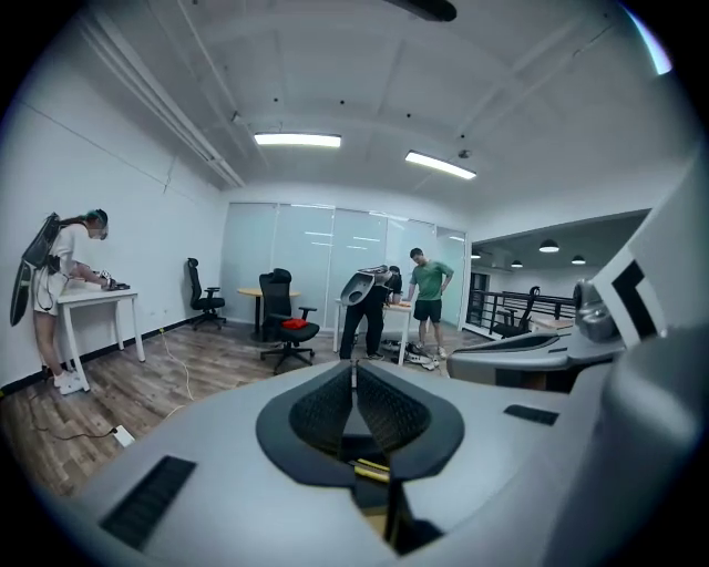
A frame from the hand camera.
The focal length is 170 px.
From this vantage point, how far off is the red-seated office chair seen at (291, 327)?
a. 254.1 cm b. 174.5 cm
b
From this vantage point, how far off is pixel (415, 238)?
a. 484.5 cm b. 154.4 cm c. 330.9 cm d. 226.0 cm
c
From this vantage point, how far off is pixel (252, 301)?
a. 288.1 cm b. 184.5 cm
a
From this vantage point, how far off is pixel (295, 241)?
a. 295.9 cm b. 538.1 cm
a
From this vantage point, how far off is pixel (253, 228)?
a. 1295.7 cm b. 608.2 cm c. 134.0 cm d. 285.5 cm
d
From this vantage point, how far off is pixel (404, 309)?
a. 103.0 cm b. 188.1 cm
b
